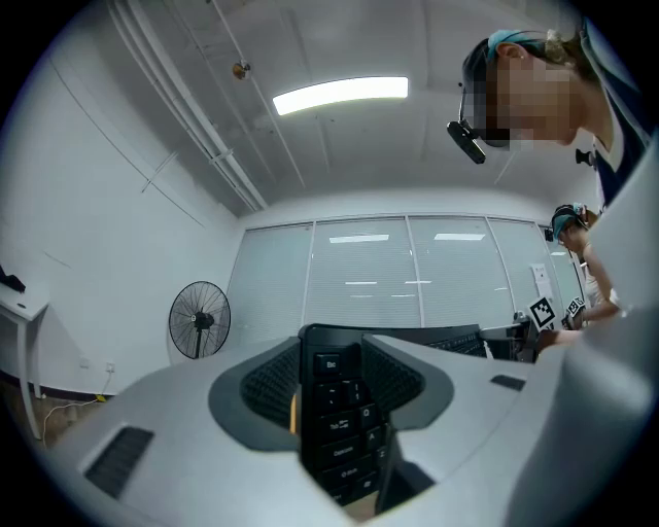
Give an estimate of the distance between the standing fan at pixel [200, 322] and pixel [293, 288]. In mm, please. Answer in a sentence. The distance from the standing fan at pixel [200, 322] to pixel [293, 288] is 998 millimetres.
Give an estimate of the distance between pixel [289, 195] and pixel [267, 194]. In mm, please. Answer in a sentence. The distance from pixel [289, 195] to pixel [267, 194] is 432 millimetres.
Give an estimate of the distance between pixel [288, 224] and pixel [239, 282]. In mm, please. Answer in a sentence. The distance from pixel [288, 224] to pixel [239, 282] is 938 millimetres.
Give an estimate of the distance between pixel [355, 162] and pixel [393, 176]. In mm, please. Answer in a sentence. The distance from pixel [355, 162] to pixel [393, 176] is 677 millimetres.
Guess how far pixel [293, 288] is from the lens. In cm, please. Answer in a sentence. The depth of pixel [293, 288] is 155.1 centimetres.
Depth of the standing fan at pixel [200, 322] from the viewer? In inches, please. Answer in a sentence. Measured from the camera, the standing fan at pixel [200, 322] is 46.3 inches away.
